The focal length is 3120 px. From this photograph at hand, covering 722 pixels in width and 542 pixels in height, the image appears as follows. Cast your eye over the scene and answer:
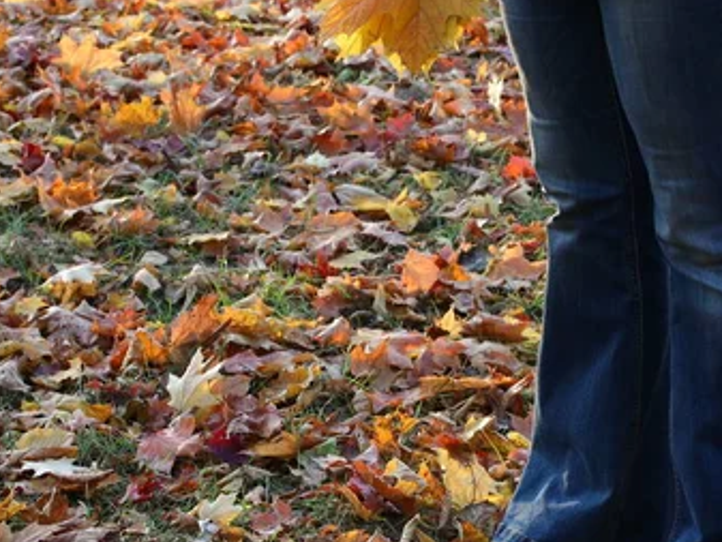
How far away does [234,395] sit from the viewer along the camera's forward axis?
6744mm

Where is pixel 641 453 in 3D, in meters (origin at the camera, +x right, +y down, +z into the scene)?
(0.46, 0.30, 5.13)

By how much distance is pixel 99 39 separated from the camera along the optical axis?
1179 centimetres

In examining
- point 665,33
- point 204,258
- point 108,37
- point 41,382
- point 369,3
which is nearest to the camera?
point 665,33

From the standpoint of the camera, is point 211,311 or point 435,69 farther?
point 435,69

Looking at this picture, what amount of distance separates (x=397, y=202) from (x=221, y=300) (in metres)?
1.19

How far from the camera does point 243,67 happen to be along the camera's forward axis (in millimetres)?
11266

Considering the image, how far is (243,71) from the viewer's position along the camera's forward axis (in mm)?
11156

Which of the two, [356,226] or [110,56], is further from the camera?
[110,56]

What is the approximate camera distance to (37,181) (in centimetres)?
891

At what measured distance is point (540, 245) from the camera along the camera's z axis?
27.5ft

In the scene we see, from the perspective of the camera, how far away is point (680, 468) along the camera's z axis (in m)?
4.72

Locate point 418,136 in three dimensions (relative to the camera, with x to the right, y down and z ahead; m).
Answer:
(0.18, -0.43, 9.96)

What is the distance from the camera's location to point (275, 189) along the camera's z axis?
30.4 ft

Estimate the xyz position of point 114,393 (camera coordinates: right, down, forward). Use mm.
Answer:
(-539, 268, 6854)

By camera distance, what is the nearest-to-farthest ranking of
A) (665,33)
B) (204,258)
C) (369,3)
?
(665,33), (369,3), (204,258)

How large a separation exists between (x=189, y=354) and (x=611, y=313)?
7.77 ft

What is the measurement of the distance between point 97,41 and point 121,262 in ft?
11.7

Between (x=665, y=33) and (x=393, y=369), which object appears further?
(x=393, y=369)

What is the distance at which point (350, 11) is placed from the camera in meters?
5.31

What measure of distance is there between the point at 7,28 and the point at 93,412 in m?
5.34

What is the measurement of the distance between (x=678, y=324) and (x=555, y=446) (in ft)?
2.24

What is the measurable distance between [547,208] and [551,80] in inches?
168
